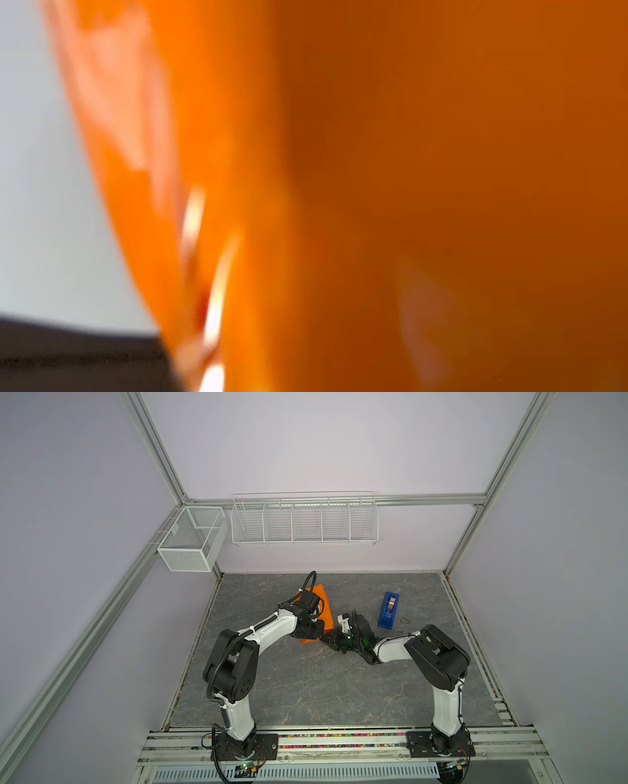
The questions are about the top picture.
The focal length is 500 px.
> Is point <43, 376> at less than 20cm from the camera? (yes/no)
yes
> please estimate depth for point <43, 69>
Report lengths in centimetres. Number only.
54.4
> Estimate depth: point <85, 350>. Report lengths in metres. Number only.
0.098
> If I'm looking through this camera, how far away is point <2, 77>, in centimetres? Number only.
53.5
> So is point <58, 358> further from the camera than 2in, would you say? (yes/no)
yes
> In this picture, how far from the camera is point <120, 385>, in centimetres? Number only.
9.0
